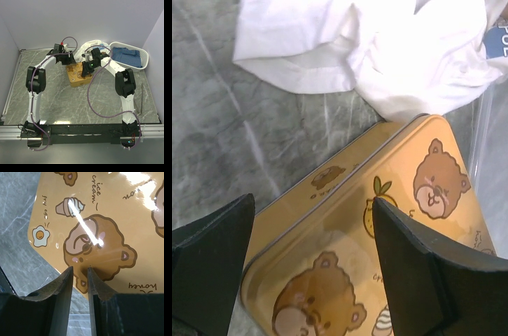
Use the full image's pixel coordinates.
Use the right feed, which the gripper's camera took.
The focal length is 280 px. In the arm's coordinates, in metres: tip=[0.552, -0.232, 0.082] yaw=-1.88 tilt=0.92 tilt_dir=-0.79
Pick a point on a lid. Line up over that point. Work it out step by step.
Lid: at (338, 238)
Spot straight below the gripper: (272, 186)
Gap right in the image ≈ 0.016 m
Gap up in the image ≈ -0.022 m
Image right, in the arm's axes = (cos(yaw), sin(yaw)) = (cos(-1.88), sin(-1.88)) = (-0.304, -0.953)
Image up, in the arm's axes = (-sin(yaw), cos(yaw)) = (0.953, -0.304)
Move = gap right * image right + gap up * image up = 0.016 * (-0.304, -0.953) + (-0.022) * (0.953, -0.304) = (-0.026, -0.009) m
Goal = tip + move = (0.552, -0.232) + (-0.026, -0.009) = (0.526, -0.241) m
Distance to move = sqrt((-0.026)^2 + (-0.009)^2) = 0.028 m
Lined up to begin with (within 0.02 m)? 0.028 >= 0.02, so no
